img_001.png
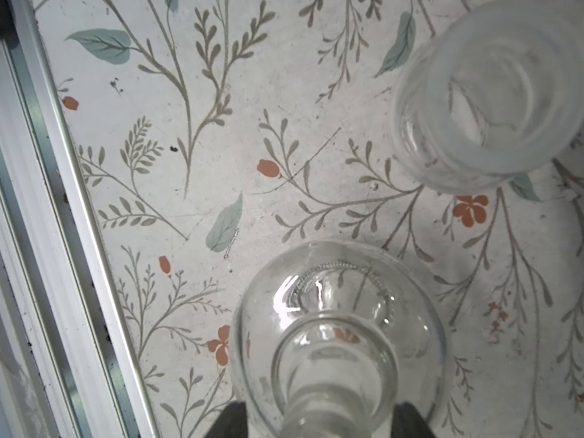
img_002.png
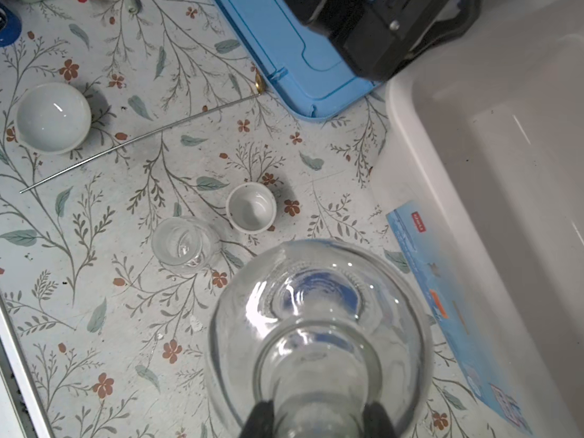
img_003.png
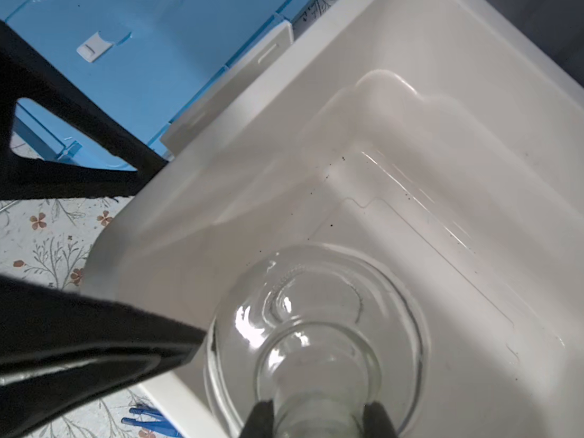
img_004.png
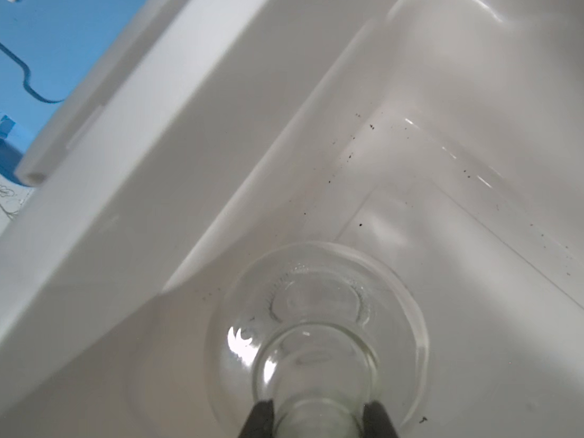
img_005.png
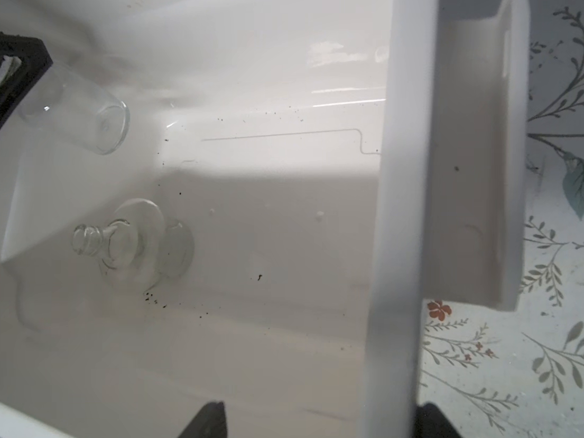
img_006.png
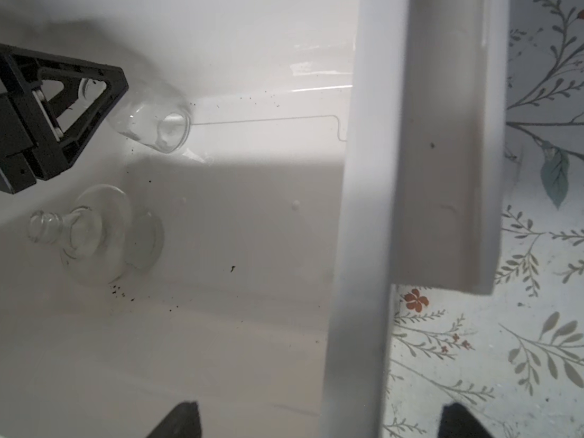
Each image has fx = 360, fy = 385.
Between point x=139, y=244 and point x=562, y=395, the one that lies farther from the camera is point x=139, y=244.
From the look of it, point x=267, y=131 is 11.9 in from the camera.
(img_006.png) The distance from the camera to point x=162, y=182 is 13.7 in.
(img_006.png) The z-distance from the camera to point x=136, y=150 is 14.6 in.
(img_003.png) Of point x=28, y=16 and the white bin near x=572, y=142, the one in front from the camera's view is the white bin near x=572, y=142.
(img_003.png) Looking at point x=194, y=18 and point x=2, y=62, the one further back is point x=194, y=18.
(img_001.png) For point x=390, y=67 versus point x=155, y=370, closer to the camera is point x=390, y=67.
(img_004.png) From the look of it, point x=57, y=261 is 2.8 in from the camera.
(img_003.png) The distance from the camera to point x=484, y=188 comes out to 9.9 in.
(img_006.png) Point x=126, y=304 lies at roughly 13.5 in from the camera.
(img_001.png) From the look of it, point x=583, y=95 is 2.7 in from the camera.
